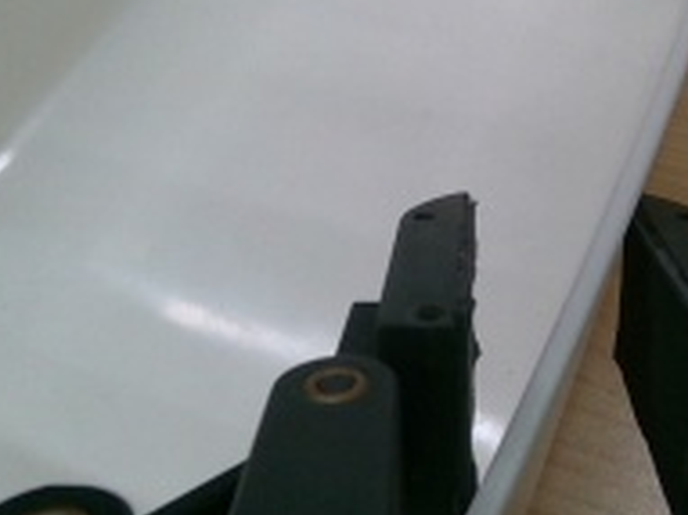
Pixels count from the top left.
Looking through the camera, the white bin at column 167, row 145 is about 9.6 in away.
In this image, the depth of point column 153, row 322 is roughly 8.3 in.
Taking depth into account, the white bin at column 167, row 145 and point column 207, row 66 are 1.3 in apart.
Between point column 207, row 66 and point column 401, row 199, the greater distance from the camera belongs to point column 207, row 66.
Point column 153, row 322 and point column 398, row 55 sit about 4.2 in from each other.
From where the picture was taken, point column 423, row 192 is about 8.4 in away.
